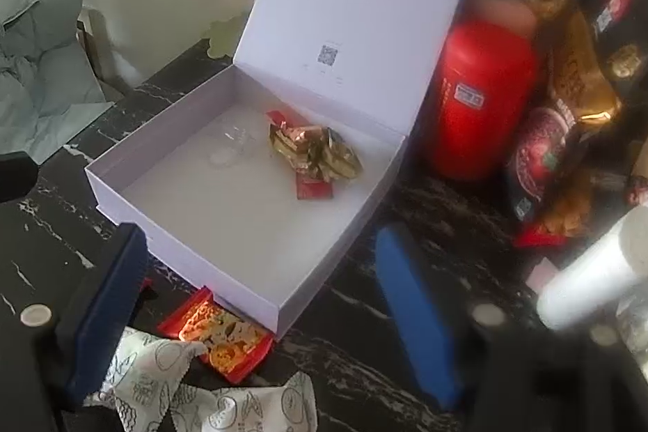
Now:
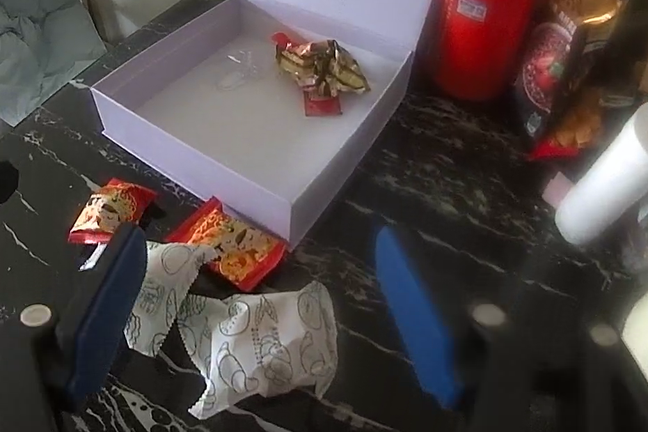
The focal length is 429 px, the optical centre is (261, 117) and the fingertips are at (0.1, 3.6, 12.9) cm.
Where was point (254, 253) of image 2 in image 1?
[242, 344]
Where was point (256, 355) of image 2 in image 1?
out of view
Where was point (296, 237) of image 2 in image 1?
[284, 328]
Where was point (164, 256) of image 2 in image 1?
[158, 353]
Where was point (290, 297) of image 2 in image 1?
[275, 392]
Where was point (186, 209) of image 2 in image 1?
[178, 295]
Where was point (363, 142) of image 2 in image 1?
[352, 230]
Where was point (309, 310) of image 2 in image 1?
[292, 405]
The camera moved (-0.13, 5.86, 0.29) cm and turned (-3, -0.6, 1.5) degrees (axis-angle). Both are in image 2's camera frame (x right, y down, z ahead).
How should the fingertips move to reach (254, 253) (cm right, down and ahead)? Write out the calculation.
Match in image 1: (242, 344)
Lens distortion: too large to triangulate
Estimated depth ≈ 29.4 cm
Right of the camera ≈ -0.5 cm
Down from the camera ≈ 9.7 cm
From the fingertips = (right, down, depth) − fingertips = (-0.5, 9.7, 29.4) − (0.1, 3.6, 12.9) = (-0.6, 6.1, 16.5) cm
Between the fingers? no
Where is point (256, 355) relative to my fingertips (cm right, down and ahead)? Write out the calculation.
Match in image 1: out of view, so can't triangulate
Estimated depth ≈ 21.0 cm
Right of the camera ≈ -0.2 cm
Down from the camera ≈ 13.1 cm
From the fingertips = (right, down, depth) − fingertips = (-0.2, 13.1, 21.0) − (0.1, 3.6, 12.9) = (-0.3, 9.5, 8.1) cm
Between the fingers? no
